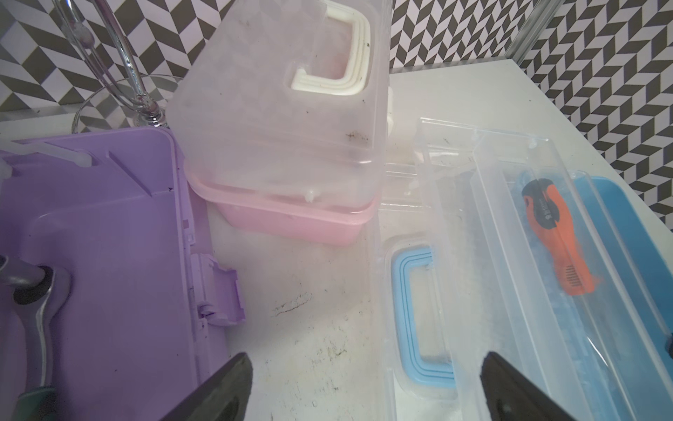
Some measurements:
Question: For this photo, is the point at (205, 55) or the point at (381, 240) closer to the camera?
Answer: the point at (205, 55)

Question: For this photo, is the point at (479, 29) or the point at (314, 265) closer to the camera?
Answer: the point at (314, 265)

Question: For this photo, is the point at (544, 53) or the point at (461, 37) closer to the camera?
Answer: the point at (461, 37)

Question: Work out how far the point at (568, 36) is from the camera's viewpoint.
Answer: 0.502 m

